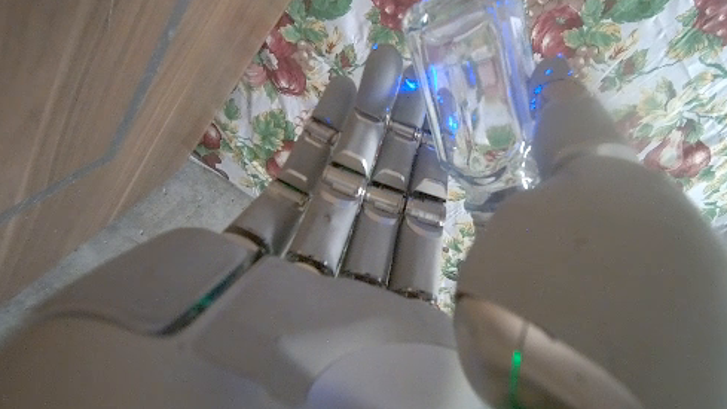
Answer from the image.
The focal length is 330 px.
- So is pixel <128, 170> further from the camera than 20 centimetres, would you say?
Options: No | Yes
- Yes
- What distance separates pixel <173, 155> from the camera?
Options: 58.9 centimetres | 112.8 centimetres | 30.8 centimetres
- 58.9 centimetres
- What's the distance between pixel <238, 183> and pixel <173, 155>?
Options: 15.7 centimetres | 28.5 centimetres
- 15.7 centimetres
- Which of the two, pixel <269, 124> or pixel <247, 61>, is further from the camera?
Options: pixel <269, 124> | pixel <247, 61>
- pixel <269, 124>
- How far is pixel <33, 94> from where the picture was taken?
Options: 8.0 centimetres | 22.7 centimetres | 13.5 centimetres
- 22.7 centimetres
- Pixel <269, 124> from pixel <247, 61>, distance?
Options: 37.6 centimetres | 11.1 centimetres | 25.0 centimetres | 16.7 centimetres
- 11.1 centimetres
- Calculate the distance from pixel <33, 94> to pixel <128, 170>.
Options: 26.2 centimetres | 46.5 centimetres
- 26.2 centimetres
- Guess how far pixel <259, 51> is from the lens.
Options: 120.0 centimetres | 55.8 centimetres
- 55.8 centimetres
